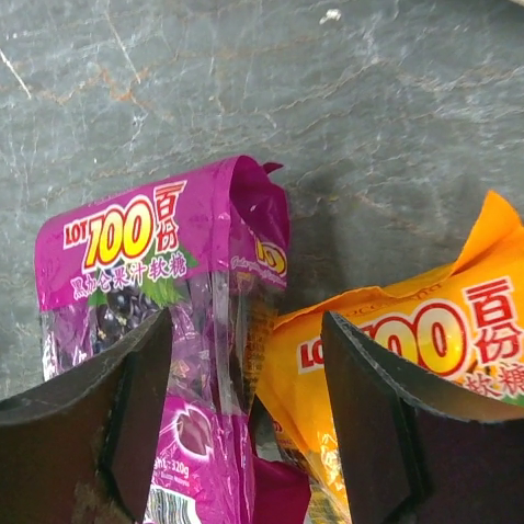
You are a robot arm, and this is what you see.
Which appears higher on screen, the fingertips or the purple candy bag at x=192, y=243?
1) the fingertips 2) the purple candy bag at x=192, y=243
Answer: 2
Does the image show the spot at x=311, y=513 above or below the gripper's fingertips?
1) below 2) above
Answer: 1
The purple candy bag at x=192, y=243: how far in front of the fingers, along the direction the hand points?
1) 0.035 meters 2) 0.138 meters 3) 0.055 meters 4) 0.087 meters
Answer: 1
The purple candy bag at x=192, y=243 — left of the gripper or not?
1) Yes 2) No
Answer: 1
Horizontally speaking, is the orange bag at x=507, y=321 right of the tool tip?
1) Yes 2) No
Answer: 1
